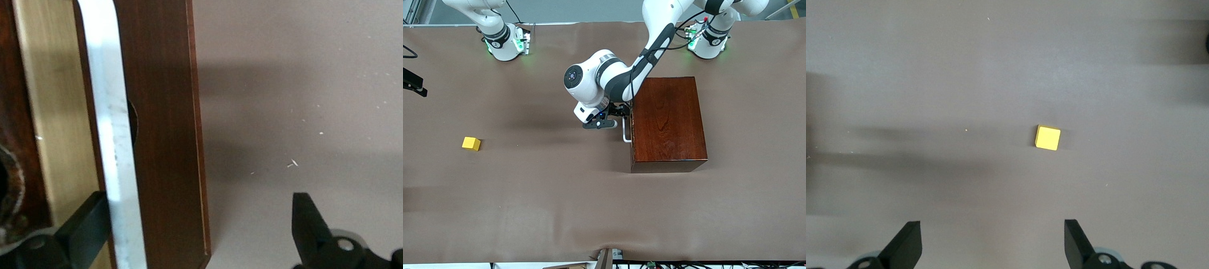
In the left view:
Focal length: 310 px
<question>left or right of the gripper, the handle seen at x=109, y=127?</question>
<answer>Left.</answer>
